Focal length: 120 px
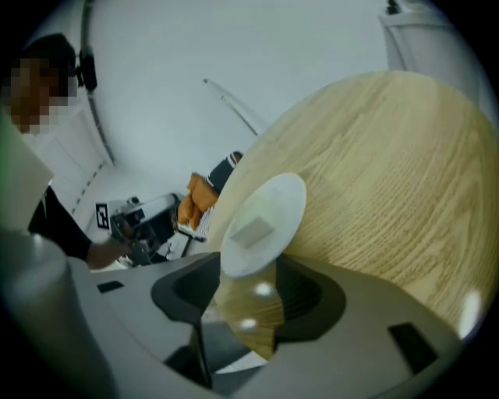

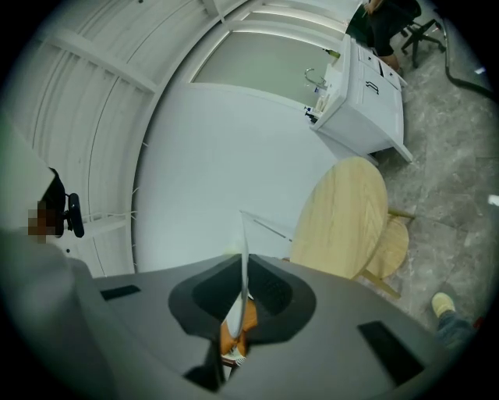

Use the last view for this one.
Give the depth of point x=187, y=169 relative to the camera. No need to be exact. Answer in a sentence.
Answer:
Point x=187, y=169 has a depth from the camera of 120 centimetres.
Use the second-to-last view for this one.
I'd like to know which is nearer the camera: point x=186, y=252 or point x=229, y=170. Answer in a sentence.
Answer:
In the depth comparison of point x=186, y=252 and point x=229, y=170, the closer one is point x=229, y=170.
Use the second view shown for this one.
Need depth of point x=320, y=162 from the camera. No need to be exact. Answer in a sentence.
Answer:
Relative to the camera, point x=320, y=162 sits at a depth of 98 centimetres.
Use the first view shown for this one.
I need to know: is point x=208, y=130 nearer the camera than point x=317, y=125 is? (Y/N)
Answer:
N
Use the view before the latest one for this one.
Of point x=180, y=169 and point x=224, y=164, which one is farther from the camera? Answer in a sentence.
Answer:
Comparing point x=180, y=169 and point x=224, y=164, the more distant object is point x=180, y=169.
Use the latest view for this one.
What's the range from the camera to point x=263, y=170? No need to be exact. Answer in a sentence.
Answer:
The z-distance from the camera to point x=263, y=170 is 107 centimetres.
